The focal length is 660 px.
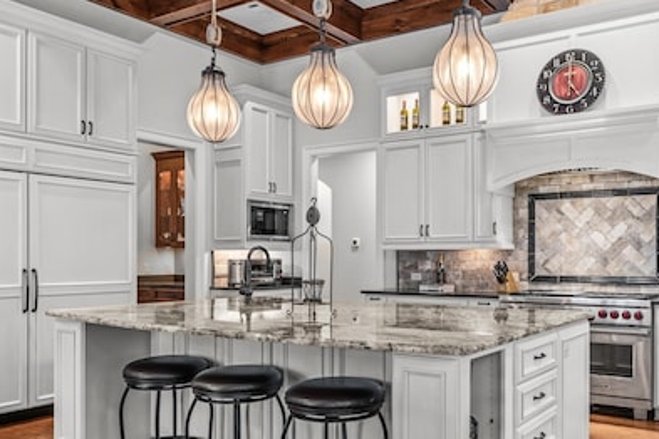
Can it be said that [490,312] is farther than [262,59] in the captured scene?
No

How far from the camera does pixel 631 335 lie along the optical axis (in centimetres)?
447

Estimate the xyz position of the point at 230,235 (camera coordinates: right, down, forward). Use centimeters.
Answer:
(-94, 16, 650)

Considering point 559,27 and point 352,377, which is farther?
point 559,27

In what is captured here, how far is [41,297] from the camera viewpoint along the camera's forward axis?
490 centimetres

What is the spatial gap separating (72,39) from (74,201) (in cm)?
121

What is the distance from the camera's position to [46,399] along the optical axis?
4891mm

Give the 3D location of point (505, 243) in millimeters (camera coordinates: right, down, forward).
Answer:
(1519, 210, 5522)

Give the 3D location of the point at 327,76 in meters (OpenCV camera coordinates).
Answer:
(0.00, -0.71, 3.30)

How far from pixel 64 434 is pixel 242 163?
3305 mm

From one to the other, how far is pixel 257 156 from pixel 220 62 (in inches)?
41.6

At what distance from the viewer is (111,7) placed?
221 inches

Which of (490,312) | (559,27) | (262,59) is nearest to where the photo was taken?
(490,312)

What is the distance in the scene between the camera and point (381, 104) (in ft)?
20.3

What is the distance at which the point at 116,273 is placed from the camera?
212 inches

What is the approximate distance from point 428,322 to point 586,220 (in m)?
2.88

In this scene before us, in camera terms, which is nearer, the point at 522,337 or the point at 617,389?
the point at 522,337

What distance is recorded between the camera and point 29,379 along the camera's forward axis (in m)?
4.81

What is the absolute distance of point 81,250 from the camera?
16.9 feet

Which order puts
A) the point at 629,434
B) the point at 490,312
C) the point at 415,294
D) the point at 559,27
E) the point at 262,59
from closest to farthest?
1. the point at 490,312
2. the point at 629,434
3. the point at 559,27
4. the point at 415,294
5. the point at 262,59

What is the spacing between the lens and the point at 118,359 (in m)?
3.80

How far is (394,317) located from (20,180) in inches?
119

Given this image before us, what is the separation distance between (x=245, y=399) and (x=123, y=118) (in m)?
3.33
